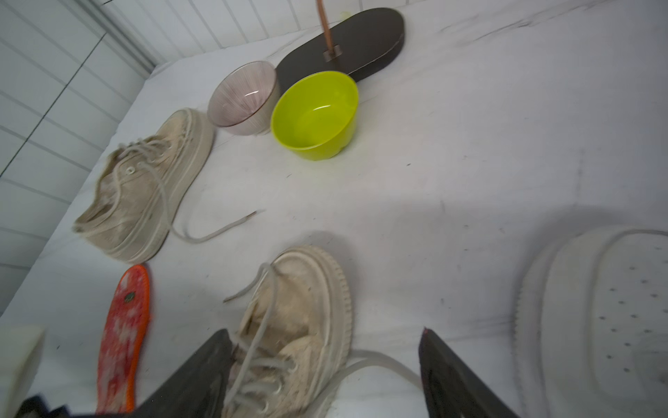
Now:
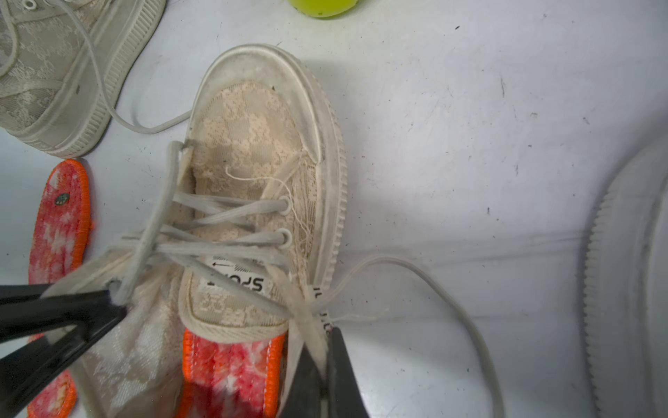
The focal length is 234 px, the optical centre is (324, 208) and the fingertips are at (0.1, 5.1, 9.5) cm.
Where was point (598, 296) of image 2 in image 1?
[522, 372]
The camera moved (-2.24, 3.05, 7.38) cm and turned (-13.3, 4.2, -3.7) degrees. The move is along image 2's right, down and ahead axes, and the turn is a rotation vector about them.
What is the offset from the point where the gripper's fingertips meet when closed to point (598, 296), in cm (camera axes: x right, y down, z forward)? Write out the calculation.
Match in image 1: (522, 372)
Lens distortion: small
With the camera's turn undone = (522, 372) rotated by (13.3, -4.2, 3.7) degrees = (466, 305)
Parallax in x = 466 - 598 = -132 px
Pixels from centre = 466 - 324 = 142 px
Depth = (focal length * move right - pixels from centre * move ahead) / parallax = (234 * (-2.24) - 142 * 7.38) / (-132) = (-524.16 - 1047.96) / (-132) = -1572.12 / (-132) = 11.9 cm
Right of the camera ~ 14.0 cm
Down from the camera ~ 4.2 cm
From the fingertips = (right, down, depth) - fingertips = (14.0, 4.2, 11.9) - (0.1, 5.1, 9.5) = (13.9, -0.9, 2.4) cm
Between the fingers? no
